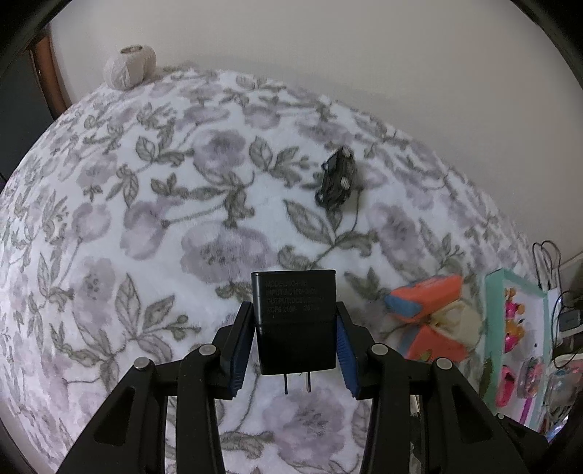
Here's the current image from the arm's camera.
Input: Estimate how far from the lens the surface at column 461, row 266 is.
Output: 0.210 meters
Input: Estimate how far from the lens the surface at column 376, row 83 is.
Output: 0.270 meters
Input: Estimate how far from the lens the surface at column 232, row 333 is.
Output: 0.087 meters
Input: Estimate how far from the lens the surface at column 441, row 140 is.
Output: 0.290 meters
Input: Estimate how far from the lens the surface at column 201, row 392 is.
Output: 0.055 meters
Input: Estimate how far from the lens the surface at column 205, row 196 is.
Output: 0.195 meters
Input: The surface at column 376, row 83 from the surface at column 461, row 266, distance?
Output: 0.304 meters
